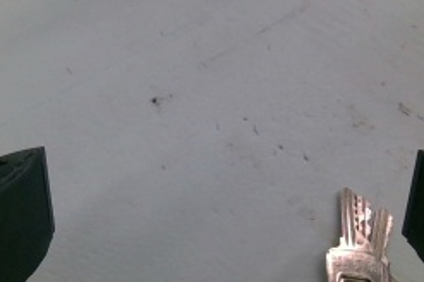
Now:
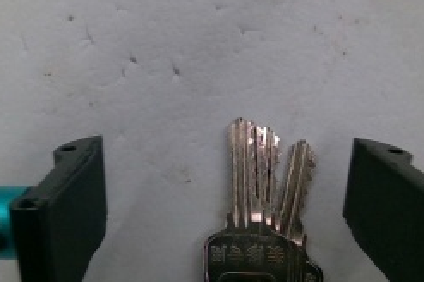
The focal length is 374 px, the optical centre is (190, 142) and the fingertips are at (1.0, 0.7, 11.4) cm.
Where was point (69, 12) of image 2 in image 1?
[245, 116]
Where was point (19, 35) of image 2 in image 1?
[215, 122]
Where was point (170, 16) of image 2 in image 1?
[303, 129]
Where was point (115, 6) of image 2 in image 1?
[271, 118]
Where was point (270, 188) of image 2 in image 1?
[365, 229]
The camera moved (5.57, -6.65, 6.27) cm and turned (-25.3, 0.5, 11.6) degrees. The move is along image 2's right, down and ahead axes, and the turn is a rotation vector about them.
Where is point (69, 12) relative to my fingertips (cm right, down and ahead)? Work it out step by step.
Same point in image 1: (245, 116)
Lens distortion: small
Without the rotation = (245, 116) rotated by (25.3, -0.5, -11.6) degrees = (224, -79)
Parallax in x = 224 − 69 = 155 px
Pixels from centre = 224 − 190 = 34 px
Depth = (focal length × move right − pixels from centre × move ahead) ÷ parallax = (374 × 5.57 − 34 × 6.27) ÷ 155 = (2083.18 − 213.18) ÷ 155 = 1870 ÷ 155 = 12.1 cm
Right of the camera = (x − centre x) × depth ÷ focal length = (69 − 190) × 12.1 ÷ 374 = -3.9 cm
Down from the camera = (y − centre y) × depth ÷ focal length = (12 − 142) × 12.1 ÷ 374 = -4.2 cm
From the fingertips = (right, down, depth) − fingertips = (-3.9, -4.2, 12.1) − (1.0, 0.7, 11.4) = (-4.9, -4.9, 0.7) cm
If I closed now, would that point be between the fingertips? no
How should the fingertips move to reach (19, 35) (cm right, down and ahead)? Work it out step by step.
Same point in image 1: (215, 122)
Lens distortion: small
Without the rotation = (215, 122) rotated by (25.3, -0.5, -11.6) degrees = (191, -64)
Parallax in x = 191 − 19 = 172 px
Pixels from centre = 191 − 190 = 1 px
Depth = (focal length × move right − pixels from centre × move ahead) ÷ parallax = (374 × 5.57 − 1 × 6.27) ÷ 172 = (2083.18 − 6.27) ÷ 172 = 2076.91 ÷ 172 = 12.1 cm
Right of the camera = (x − centre x) × depth ÷ focal length = (19 − 190) × 12.1 ÷ 374 = -5.5 cm
Down from the camera = (y − centre y) × depth ÷ focal length = (35 − 142) × 12.1 ÷ 374 = -3.5 cm
From the fingertips = (right, down, depth) − fingertips = (-5.5, -3.5, 12.1) − (1.0, 0.7, 11.4) = (-6.5, -4.2, 0.7) cm
If I closed now, would that point be between the fingertips? no
